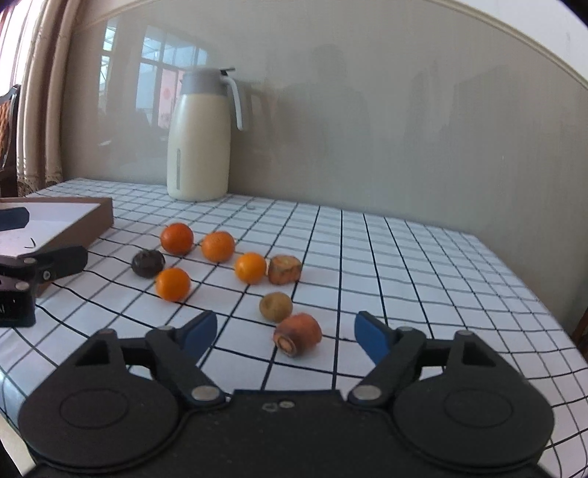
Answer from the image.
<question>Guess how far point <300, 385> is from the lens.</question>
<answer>176 millimeters.</answer>
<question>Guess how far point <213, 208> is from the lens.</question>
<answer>503 millimeters.</answer>
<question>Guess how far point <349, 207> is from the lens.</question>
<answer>593 millimeters.</answer>
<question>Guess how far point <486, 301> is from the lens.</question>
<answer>294 millimeters.</answer>
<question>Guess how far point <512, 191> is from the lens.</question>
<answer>493 millimeters.</answer>
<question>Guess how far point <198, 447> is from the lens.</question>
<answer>40 millimeters.</answer>
